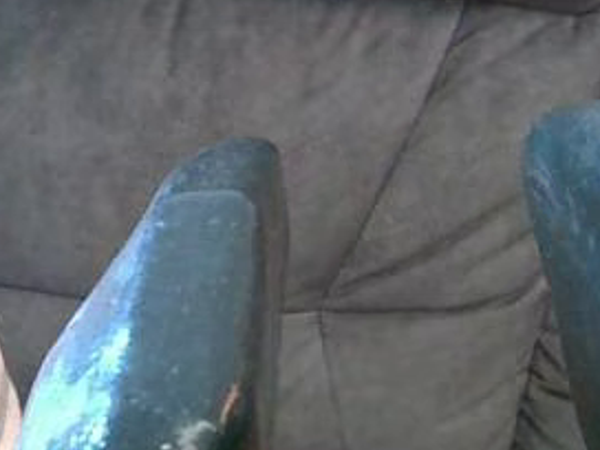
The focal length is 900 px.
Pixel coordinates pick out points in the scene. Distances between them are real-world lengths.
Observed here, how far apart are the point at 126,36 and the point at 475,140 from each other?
20.2cm

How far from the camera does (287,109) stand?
47.5cm

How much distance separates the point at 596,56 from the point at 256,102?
199 millimetres

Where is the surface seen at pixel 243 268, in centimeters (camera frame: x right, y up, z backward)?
(-0.4, -0.3, -6.6)

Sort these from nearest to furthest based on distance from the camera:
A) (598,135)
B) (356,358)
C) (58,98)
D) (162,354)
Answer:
(162,354), (598,135), (58,98), (356,358)

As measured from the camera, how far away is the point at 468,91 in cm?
49.3

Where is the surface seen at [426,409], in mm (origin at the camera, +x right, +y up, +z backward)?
(75, -109, -542)

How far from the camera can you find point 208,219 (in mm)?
71

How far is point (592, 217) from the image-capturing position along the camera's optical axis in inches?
3.06

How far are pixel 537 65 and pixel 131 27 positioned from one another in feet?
0.747

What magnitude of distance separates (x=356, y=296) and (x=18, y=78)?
22.4cm

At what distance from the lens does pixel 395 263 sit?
1.678ft

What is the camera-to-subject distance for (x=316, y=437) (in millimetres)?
532

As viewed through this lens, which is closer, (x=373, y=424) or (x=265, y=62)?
(x=265, y=62)

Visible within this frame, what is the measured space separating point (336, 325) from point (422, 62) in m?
0.159

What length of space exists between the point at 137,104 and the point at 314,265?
0.134m

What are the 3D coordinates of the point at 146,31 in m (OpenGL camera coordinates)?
(-0.083, 0.104, -0.461)

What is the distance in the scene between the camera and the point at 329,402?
1.732 ft

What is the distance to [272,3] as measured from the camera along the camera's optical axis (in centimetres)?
46.8

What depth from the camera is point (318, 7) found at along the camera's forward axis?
472 mm

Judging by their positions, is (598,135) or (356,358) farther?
(356,358)

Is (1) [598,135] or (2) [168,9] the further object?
(2) [168,9]

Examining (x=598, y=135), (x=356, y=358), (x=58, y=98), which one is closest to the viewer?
(x=598, y=135)
